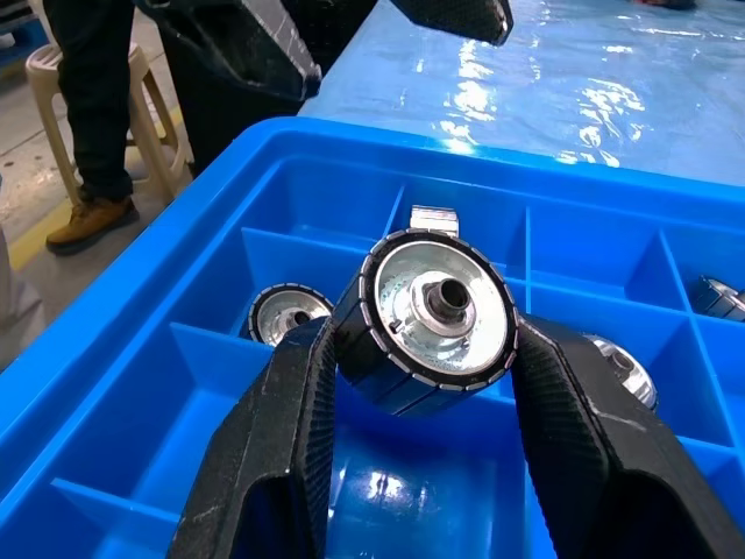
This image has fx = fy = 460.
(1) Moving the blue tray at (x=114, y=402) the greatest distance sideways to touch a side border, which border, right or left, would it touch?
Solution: right
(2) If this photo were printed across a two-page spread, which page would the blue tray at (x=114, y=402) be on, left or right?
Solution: left
